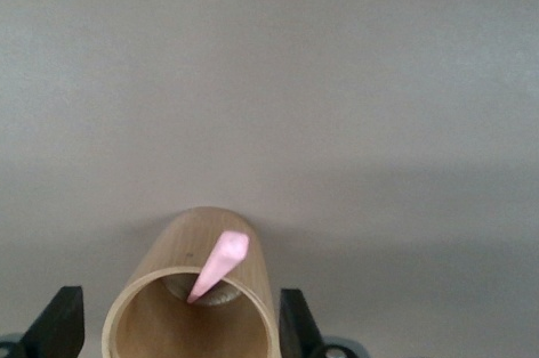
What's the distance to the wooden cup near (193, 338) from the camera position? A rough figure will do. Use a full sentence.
As far as I can tell, the wooden cup near (193, 338) is 278 mm from the camera.
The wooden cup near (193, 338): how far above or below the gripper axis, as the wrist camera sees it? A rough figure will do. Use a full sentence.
The up/down move of the end effector in its own frame that lines it up with the wooden cup near (193, 338) is 74 mm down.
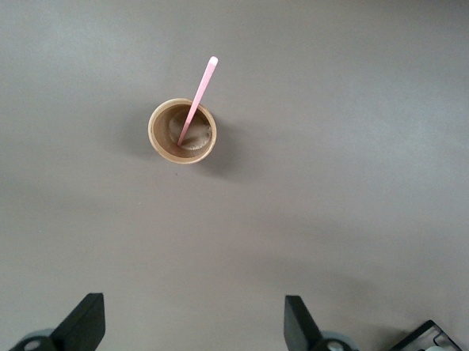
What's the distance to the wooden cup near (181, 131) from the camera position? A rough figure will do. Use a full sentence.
As far as I can tell, the wooden cup near (181, 131) is 442 mm from the camera.
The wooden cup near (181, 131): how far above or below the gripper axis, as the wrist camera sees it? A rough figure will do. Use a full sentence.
The up/down move of the end effector in its own frame that lines it up with the wooden cup near (181, 131) is 112 mm up.
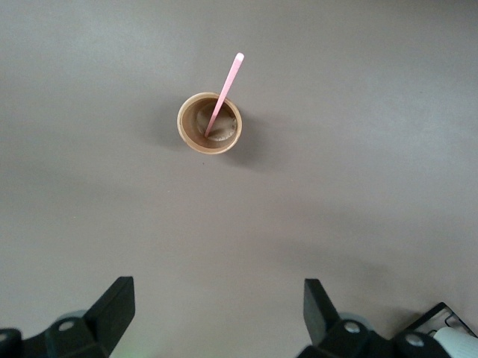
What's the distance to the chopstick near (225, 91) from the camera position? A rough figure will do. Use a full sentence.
As far as I can tell, the chopstick near (225, 91) is 342 mm from the camera.
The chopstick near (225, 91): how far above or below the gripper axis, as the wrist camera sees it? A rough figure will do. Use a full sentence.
The up/down move of the end effector in its own frame that lines it up with the chopstick near (225, 91) is 143 mm up.
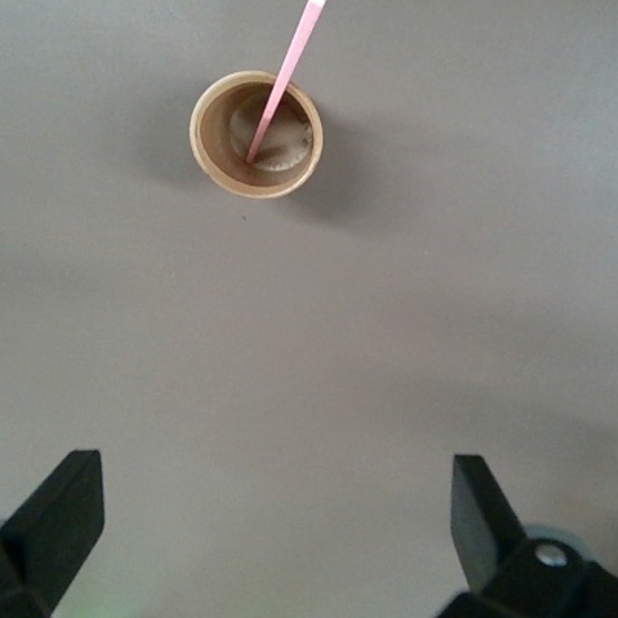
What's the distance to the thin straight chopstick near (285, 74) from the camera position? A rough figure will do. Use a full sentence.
As far as I can tell, the thin straight chopstick near (285, 74) is 347 mm from the camera.
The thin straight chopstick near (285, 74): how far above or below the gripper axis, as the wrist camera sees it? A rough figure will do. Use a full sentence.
The up/down move of the end effector in its own frame that lines it up with the thin straight chopstick near (285, 74) is 141 mm up.
